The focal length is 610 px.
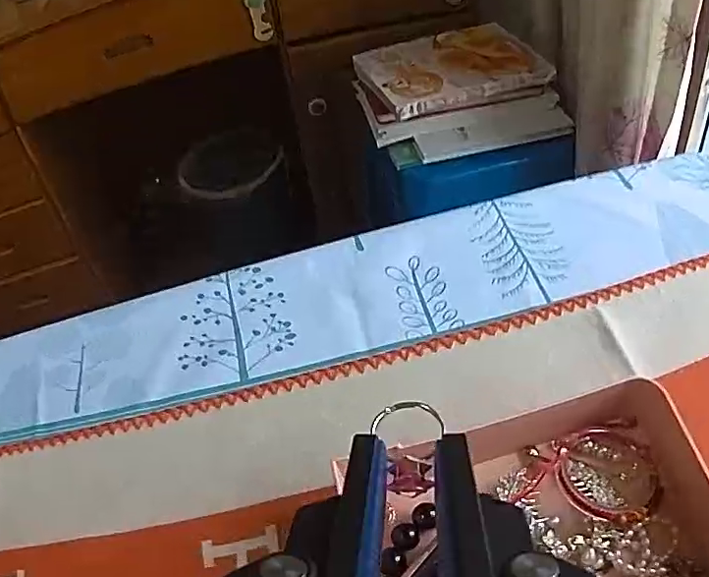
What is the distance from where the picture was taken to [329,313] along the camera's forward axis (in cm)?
41.7

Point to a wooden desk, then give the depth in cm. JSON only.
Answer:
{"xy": [191, 14], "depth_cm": 87.7}

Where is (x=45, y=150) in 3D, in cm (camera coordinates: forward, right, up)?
(102.7, -59.4, 25.9)

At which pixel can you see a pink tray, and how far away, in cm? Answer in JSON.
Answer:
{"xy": [689, 460], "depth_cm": 26.4}

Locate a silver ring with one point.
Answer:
[408, 417]

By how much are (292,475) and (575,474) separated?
0.161 m

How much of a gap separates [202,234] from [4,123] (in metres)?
0.510

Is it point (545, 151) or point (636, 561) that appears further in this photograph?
point (545, 151)

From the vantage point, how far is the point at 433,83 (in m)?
0.783

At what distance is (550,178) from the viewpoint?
0.828 m

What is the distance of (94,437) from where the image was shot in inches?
14.67

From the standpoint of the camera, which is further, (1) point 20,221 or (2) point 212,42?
(1) point 20,221

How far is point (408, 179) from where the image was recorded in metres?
0.796

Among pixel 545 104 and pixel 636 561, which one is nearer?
pixel 636 561

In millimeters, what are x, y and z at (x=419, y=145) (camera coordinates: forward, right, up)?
(809, 88, 195)

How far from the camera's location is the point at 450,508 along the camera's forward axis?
94 mm

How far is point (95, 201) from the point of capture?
1219 millimetres

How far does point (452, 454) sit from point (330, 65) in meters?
0.981

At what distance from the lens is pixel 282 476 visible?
1.116 ft

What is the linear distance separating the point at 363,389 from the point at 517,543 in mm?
288
